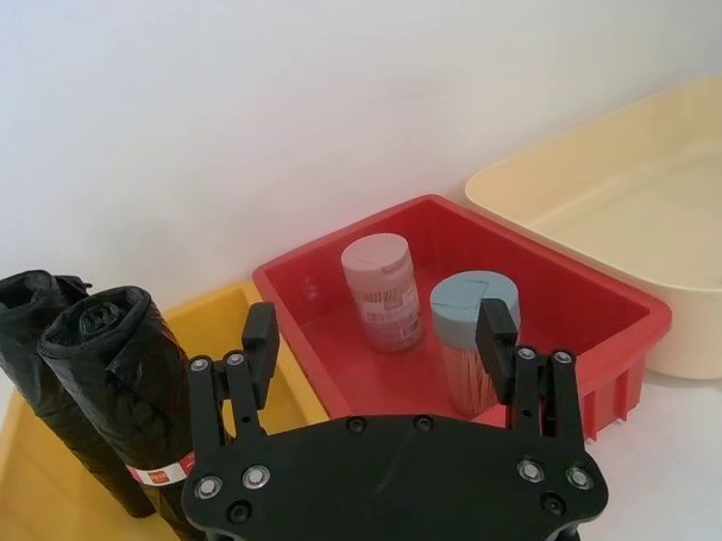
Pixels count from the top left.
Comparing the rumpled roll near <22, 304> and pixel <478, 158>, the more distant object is pixel <478, 158>.
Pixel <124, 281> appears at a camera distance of 13.5 in.
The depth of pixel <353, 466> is 4.1 in.
